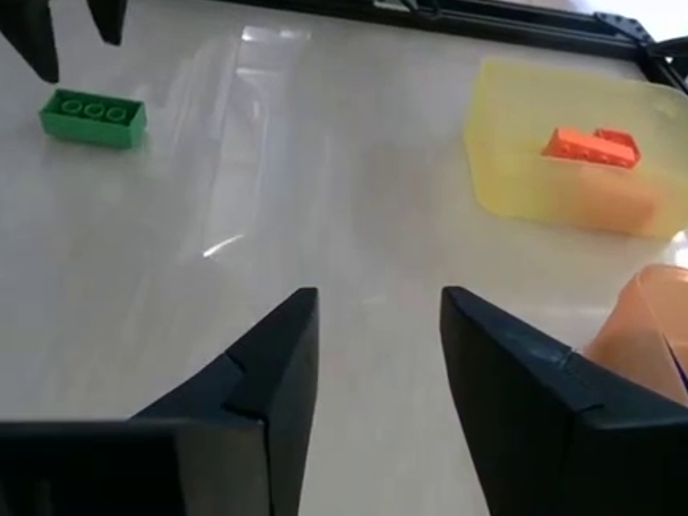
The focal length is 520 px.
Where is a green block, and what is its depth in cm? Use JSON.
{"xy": [84, 117], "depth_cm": 36.5}
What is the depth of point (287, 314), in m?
0.089
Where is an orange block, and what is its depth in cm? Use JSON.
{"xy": [573, 144], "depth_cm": 41.5}
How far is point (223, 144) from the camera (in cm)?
39.7
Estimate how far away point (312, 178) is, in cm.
38.8
